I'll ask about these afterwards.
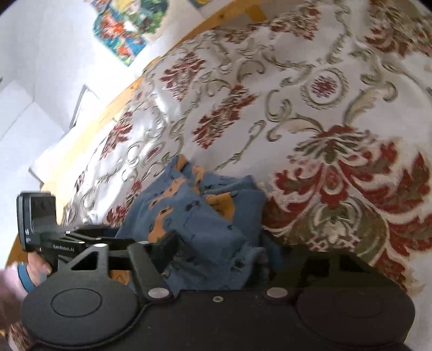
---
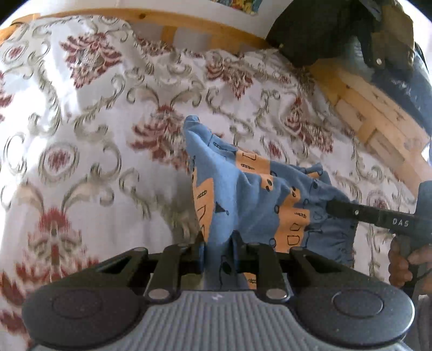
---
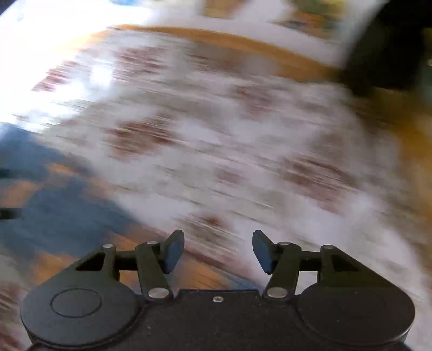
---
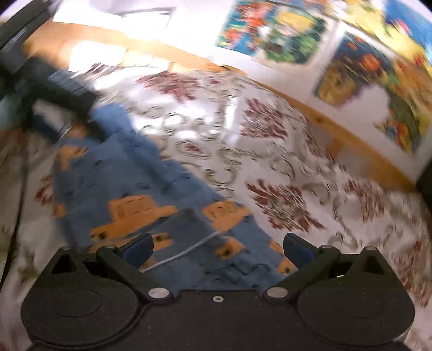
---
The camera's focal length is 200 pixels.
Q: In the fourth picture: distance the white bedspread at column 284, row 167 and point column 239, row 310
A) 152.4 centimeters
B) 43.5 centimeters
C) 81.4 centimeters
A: B
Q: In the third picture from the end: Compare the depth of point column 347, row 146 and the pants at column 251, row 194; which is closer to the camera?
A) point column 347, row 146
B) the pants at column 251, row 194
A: B
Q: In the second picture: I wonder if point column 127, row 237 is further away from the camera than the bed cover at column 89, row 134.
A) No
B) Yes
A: A
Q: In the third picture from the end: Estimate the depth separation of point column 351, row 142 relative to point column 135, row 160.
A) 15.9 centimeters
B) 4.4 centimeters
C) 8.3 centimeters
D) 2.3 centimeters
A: A
